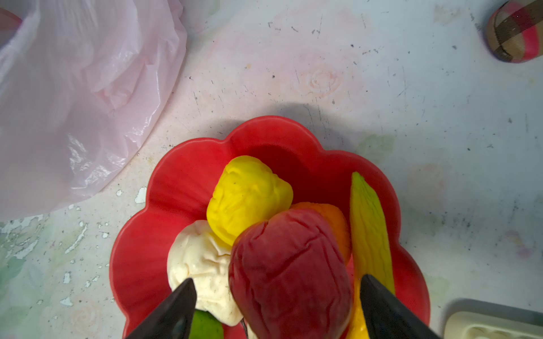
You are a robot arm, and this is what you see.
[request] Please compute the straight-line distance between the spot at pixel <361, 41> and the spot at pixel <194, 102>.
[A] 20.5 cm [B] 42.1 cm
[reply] A
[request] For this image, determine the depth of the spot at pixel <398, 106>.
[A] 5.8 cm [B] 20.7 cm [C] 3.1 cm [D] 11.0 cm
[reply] B
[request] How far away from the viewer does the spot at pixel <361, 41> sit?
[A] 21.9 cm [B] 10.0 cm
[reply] A
